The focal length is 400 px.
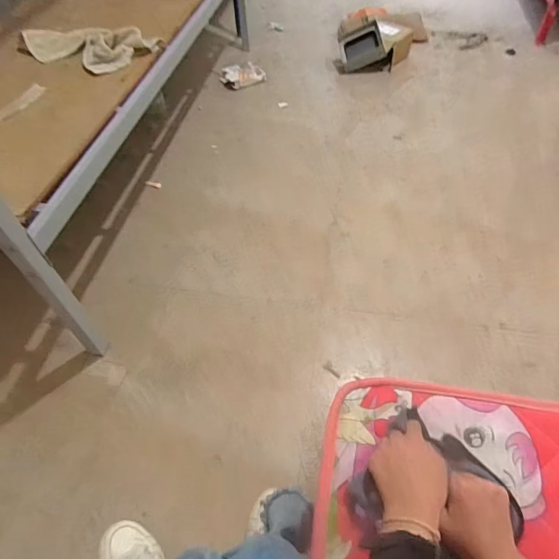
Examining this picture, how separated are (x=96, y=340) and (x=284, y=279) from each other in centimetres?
56.2

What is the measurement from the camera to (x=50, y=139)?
110.7 centimetres

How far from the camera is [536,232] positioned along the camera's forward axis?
1.422 m

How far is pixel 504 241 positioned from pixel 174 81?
190.8 cm

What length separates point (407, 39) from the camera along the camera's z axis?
233.7 cm

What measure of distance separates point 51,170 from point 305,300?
76.4 cm

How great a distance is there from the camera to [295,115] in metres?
1.986

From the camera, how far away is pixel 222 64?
2326 millimetres

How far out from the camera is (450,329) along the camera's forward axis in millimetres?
1126

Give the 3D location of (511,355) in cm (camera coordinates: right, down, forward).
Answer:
(60.8, 20.0, 105.7)

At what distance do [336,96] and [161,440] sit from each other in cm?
182.4

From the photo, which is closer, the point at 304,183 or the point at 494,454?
the point at 494,454

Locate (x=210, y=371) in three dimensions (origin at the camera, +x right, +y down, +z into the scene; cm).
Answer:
(-18.5, 24.6, 108.5)

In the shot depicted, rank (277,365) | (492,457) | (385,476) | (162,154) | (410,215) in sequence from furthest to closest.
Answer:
(162,154) → (410,215) → (277,365) → (492,457) → (385,476)

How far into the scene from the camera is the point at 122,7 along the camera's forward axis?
1.834m

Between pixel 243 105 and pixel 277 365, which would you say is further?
pixel 243 105

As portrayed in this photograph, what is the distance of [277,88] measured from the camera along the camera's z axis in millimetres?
2169

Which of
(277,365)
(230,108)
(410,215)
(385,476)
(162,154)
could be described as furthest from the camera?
(230,108)

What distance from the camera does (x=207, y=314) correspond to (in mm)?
1201

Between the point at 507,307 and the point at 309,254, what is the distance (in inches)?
24.06

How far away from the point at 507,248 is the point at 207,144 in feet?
4.323

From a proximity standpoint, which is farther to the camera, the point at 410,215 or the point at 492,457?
the point at 410,215

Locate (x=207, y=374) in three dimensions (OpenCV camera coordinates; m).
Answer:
(-0.192, 0.253, 1.078)
